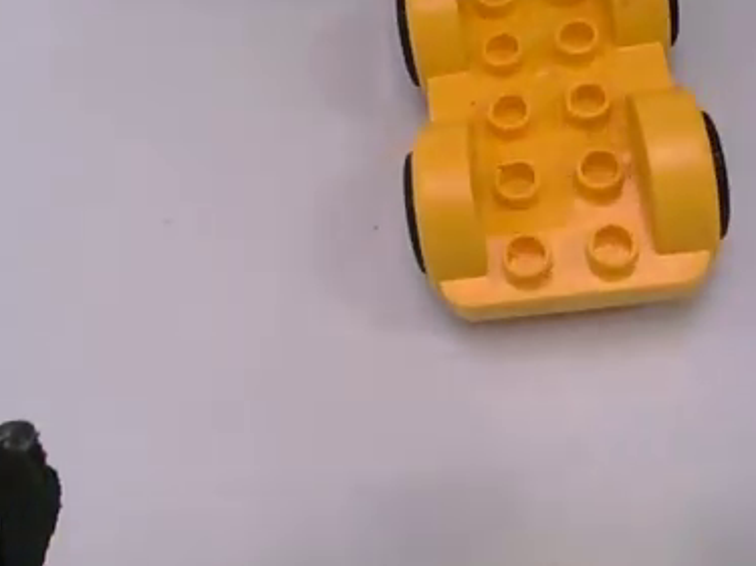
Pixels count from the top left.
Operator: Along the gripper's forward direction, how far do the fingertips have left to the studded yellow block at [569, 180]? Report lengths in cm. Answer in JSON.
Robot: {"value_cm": 6.5}
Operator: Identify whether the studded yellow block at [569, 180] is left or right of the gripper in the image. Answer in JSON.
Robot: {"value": "right"}
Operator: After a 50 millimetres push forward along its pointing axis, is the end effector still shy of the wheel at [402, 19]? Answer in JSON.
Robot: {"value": true}
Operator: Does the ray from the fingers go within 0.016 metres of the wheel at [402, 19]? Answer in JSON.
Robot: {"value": false}
